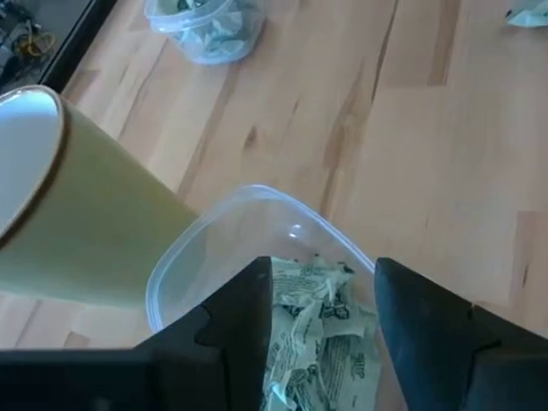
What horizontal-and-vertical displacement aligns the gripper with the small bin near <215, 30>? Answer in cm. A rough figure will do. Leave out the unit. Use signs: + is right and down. [-7, -9]
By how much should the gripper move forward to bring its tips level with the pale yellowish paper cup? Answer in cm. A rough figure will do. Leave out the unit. 4
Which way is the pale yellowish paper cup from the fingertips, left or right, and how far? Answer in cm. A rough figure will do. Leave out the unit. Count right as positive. -10
